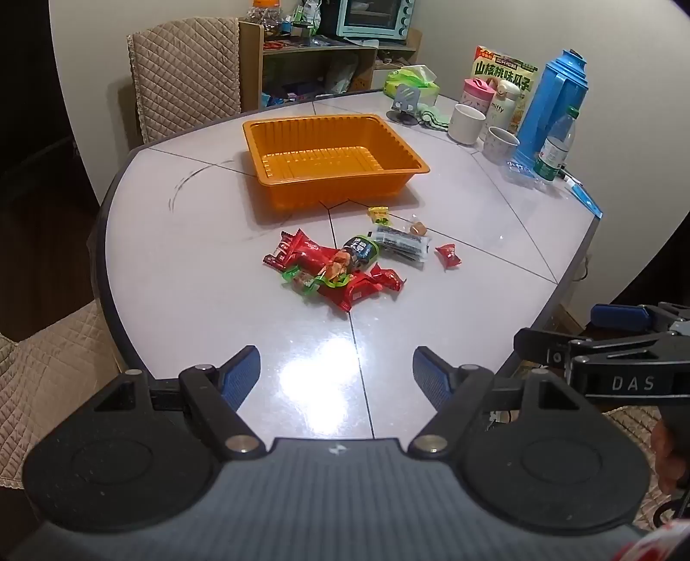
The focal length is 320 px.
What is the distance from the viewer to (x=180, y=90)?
0.988m

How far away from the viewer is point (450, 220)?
0.531 m

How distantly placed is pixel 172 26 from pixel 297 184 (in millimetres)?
1002

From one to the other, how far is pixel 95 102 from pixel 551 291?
65.83 inches

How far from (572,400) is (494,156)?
77.3cm

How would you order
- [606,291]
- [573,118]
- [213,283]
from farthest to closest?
[606,291], [573,118], [213,283]

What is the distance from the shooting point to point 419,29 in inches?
50.30

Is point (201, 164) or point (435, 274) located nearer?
point (435, 274)

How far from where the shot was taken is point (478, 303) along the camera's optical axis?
1.398 ft

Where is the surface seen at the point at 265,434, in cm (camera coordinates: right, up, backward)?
(-7.2, -16.2, -28.8)

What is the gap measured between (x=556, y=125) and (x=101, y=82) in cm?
160.3

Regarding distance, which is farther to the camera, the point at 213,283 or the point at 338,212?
the point at 338,212

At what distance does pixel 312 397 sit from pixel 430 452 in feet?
0.928

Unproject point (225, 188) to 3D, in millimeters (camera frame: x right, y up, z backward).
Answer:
(-189, 142, -508)

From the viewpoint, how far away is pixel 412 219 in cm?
51.6

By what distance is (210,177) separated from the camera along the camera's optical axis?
20.57 inches

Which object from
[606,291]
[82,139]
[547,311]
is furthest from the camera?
[606,291]

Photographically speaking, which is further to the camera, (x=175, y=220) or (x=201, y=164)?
(x=201, y=164)

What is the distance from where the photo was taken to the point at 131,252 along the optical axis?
401 mm

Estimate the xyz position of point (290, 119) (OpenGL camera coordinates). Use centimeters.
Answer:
(-8.8, 28.8, -55.3)

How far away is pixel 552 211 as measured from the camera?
2.032 feet

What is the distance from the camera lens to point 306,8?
3.657ft

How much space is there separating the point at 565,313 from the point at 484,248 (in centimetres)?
130.3
